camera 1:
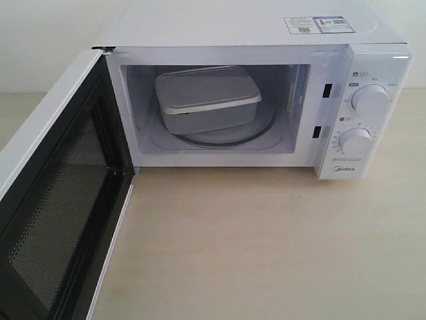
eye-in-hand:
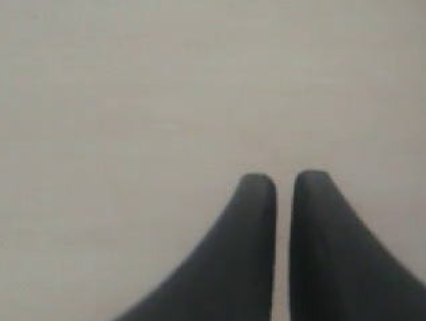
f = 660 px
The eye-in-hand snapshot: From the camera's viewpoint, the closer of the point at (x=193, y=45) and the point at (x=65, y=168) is the point at (x=65, y=168).
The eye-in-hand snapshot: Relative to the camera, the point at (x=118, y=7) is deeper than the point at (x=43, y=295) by 21.0 centimetres.
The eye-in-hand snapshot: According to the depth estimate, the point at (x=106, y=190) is 39.3 centimetres from the camera.
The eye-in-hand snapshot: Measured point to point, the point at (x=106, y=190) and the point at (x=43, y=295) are 7.1 centimetres apart.
